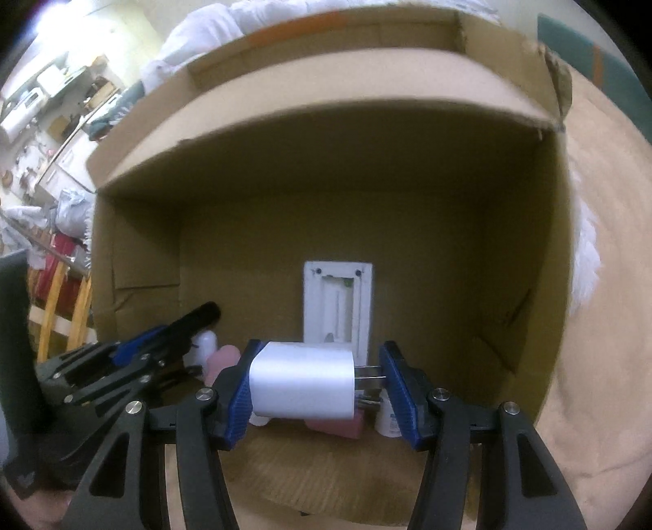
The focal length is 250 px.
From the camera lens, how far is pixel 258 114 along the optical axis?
7.8cm

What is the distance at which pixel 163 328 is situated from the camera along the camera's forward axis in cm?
17.2

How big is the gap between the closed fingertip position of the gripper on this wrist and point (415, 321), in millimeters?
70

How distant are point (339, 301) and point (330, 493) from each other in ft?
0.40

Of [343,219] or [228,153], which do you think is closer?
[228,153]

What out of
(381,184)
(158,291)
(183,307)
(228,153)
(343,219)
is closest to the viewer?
(228,153)

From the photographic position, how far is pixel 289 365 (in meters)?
0.09

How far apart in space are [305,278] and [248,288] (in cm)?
6.5

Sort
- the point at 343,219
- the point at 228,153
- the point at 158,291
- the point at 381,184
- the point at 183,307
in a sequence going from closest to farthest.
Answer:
the point at 228,153
the point at 381,184
the point at 343,219
the point at 158,291
the point at 183,307

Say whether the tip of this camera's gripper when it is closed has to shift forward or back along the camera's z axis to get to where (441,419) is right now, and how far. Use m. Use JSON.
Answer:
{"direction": "back", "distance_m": 0.070}

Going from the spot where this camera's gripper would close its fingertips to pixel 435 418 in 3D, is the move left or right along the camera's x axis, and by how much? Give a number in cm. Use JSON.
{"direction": "right", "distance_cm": 3.2}

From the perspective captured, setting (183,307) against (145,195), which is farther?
(183,307)

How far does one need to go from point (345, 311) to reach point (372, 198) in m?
0.08

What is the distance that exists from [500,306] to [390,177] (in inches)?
3.80

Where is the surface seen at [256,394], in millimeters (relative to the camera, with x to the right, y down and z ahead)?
(-26, 43, 87)

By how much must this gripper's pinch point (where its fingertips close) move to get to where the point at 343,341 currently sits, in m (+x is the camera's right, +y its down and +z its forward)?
(0.012, 0.003, 0.034)

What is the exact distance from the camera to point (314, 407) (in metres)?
0.09

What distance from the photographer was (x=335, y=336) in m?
0.17

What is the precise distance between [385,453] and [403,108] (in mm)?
187

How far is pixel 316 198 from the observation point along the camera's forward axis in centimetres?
17.8

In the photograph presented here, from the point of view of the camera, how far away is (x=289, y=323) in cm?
19.3

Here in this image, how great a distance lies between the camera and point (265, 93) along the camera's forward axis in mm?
97

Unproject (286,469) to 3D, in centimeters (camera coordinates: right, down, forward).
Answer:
(-2.4, 11.5, 12.2)

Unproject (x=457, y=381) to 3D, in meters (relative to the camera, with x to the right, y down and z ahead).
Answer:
(0.095, 0.071, 0.152)

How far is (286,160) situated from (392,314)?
4.67 inches

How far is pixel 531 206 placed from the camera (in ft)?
0.25

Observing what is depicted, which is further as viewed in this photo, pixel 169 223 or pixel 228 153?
pixel 169 223
